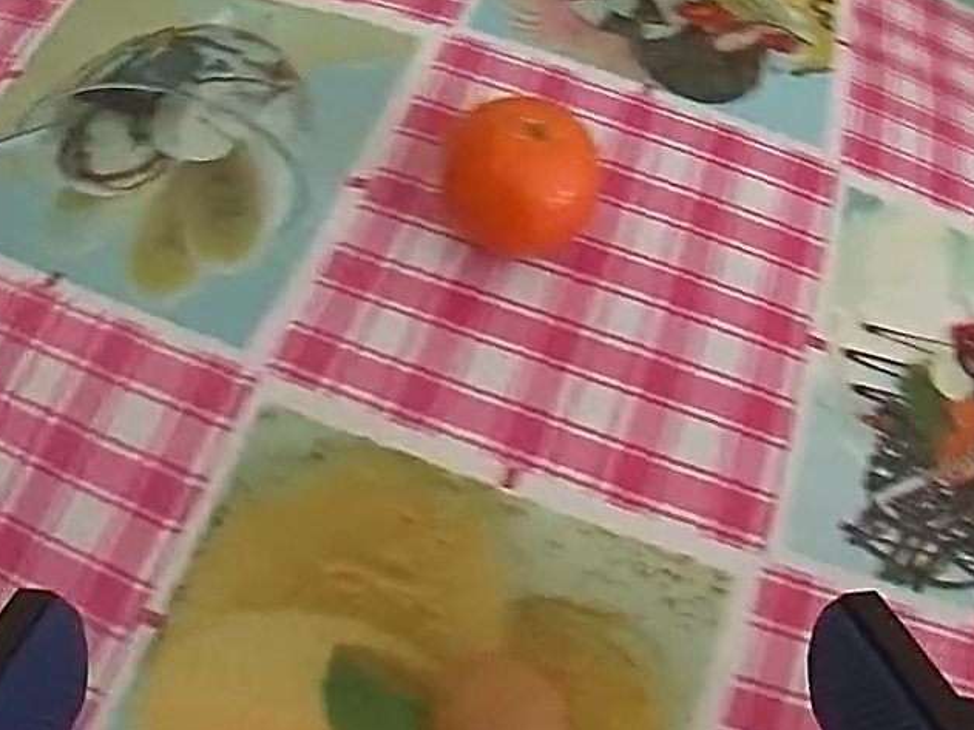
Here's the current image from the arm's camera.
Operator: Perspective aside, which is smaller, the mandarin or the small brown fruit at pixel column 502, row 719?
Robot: The small brown fruit.
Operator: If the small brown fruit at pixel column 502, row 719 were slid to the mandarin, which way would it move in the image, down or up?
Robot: Up.
